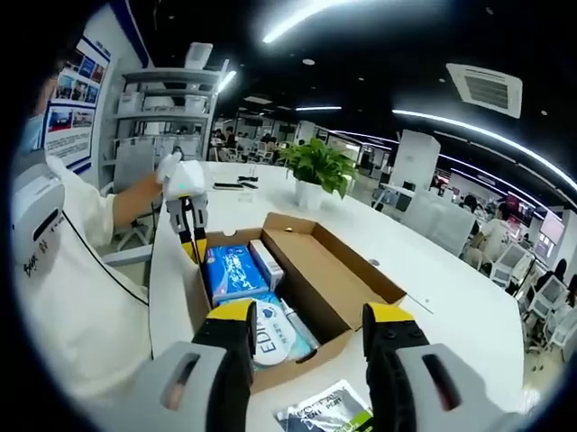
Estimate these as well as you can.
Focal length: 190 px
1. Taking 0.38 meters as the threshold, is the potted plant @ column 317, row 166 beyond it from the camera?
Yes.
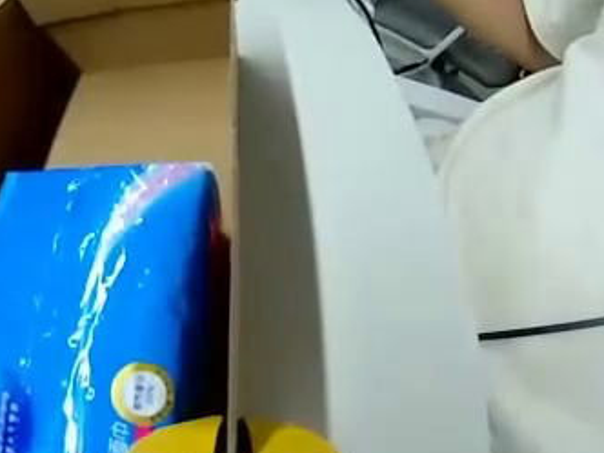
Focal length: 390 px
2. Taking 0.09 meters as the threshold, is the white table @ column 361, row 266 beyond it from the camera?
Yes.
